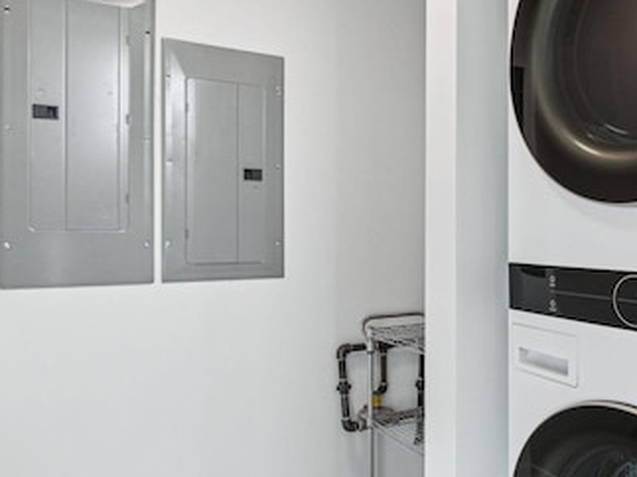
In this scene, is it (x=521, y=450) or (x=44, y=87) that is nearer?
(x=521, y=450)

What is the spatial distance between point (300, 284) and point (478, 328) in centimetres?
115

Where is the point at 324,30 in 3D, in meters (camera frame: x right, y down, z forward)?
(0.04, -0.81, 2.35)

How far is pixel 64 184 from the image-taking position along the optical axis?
6.61 ft

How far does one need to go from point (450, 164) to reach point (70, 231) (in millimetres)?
1311

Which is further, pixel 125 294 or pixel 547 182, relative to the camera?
pixel 125 294

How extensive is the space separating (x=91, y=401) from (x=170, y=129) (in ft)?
3.05

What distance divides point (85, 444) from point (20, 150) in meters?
0.94

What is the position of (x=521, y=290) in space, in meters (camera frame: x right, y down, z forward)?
(0.41, 0.10, 1.10)

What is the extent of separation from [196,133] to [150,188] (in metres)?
0.25

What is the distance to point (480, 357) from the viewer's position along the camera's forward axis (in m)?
1.23

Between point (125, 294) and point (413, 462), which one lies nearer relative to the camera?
point (125, 294)

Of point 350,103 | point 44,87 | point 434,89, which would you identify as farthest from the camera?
point 350,103

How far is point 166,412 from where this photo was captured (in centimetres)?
213

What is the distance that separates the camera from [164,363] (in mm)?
2129

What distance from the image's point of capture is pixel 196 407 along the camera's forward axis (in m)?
2.16

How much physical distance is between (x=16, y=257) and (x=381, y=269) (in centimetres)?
125

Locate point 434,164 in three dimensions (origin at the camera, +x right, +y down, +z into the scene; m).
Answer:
(0.27, -0.17, 1.29)

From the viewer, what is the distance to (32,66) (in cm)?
199

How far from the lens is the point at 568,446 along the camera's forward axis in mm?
939

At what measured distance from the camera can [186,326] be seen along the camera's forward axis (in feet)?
7.06

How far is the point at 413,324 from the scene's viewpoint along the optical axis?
96.1 inches

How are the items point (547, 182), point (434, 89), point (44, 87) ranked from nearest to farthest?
point (547, 182) < point (434, 89) < point (44, 87)
